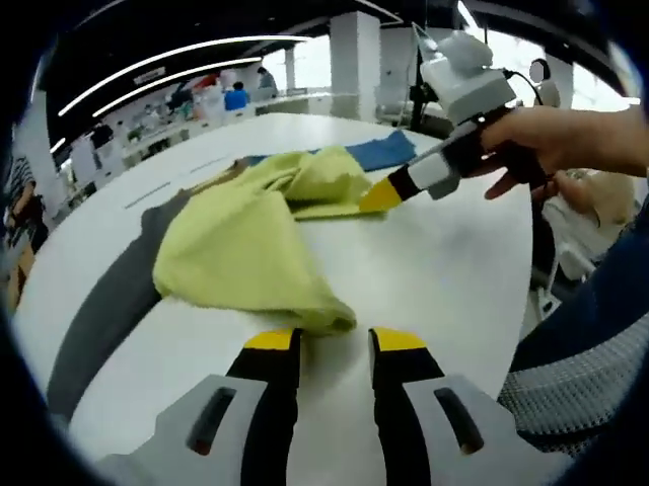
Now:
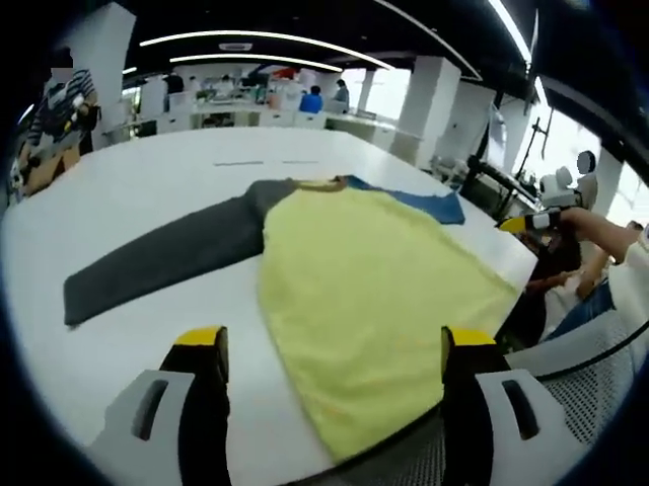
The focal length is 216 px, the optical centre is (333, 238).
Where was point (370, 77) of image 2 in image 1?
[291, 55]
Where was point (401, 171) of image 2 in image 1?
[330, 128]
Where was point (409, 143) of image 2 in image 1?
[348, 103]
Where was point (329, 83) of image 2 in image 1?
[250, 75]
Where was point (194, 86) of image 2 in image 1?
[122, 130]
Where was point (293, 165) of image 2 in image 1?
[200, 171]
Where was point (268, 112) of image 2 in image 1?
[195, 125]
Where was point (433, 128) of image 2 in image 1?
[367, 81]
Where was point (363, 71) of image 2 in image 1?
[282, 52]
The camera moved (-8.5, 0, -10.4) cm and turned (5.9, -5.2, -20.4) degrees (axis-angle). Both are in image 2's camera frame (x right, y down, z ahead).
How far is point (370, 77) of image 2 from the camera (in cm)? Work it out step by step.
Match in image 1: (291, 55)
Lens distortion: too large to triangulate
Depth ~ 476.3 cm
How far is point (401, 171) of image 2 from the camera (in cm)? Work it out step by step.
Match in image 1: (330, 128)
Lens distortion: too large to triangulate
Depth ~ 69.7 cm
